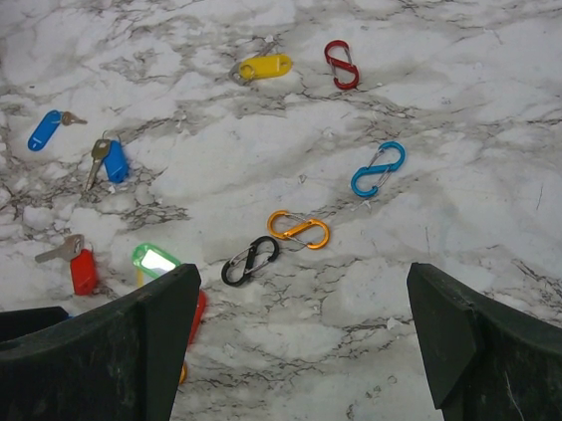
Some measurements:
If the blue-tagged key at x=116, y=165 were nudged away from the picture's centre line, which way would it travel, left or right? Left
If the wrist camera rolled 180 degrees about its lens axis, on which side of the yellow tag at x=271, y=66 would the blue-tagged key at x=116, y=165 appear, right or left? Right
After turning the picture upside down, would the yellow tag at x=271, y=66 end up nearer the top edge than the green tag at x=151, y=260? No
